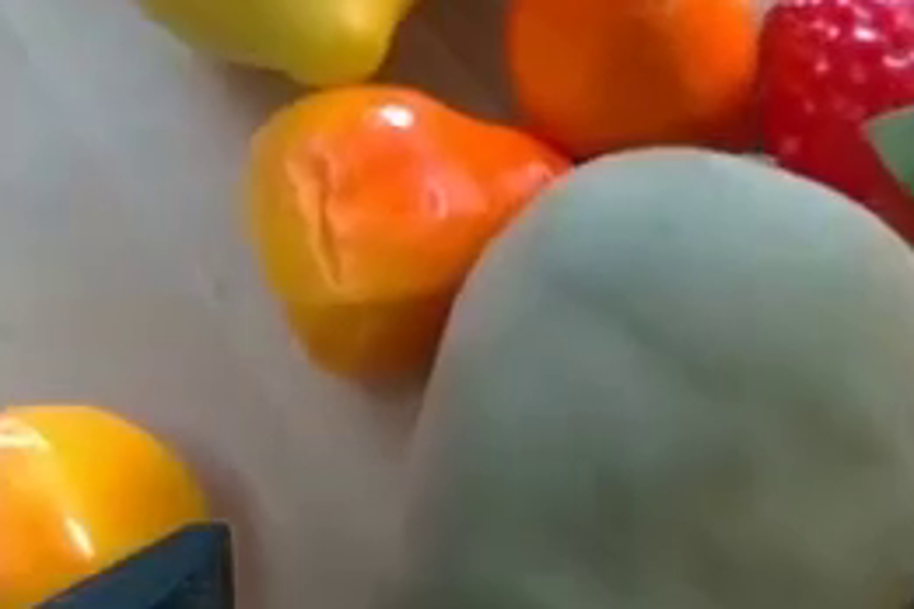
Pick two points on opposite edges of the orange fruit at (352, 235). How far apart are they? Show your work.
Actual size: about 2.8 cm
Edges: (291, 323), (441, 107)
Size in the image = sqrt((441 - 291)^2 + (323 - 107)^2) = 263 px
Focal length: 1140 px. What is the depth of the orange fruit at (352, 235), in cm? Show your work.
Depth = focal length * actual size / size in the image = 1140 * 2.8 / 263 = 12.1 cm
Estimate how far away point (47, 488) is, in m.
0.114
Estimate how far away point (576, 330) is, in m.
0.091
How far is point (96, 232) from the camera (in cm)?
14.1
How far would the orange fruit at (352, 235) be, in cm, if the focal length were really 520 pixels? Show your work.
Depth = focal length * actual size / size in the image = 520 * 2.8 / 263 = 5.5 cm
